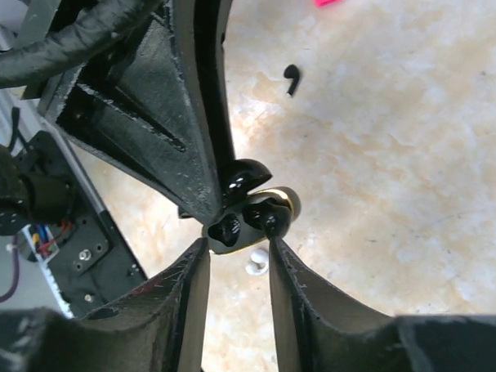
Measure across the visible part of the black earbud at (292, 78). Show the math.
Physical size ≈ 2.7 cm
Endpoints: (290, 64), (295, 91)
Apparent size = √((295 − 290)² + (91 − 64)²) = 27 px
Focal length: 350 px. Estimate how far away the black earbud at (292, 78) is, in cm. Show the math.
Distance from the camera = focal length × physical size ÷ apparent size = 350 × 2.7 ÷ 27 = 35.0 cm
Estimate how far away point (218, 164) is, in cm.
17.4
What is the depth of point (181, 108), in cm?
14.5
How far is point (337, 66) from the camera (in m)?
0.35
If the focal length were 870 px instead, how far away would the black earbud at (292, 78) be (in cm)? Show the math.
Distance from the camera = focal length × physical size ÷ apparent size = 870 × 2.7 ÷ 27 = 87.0 cm
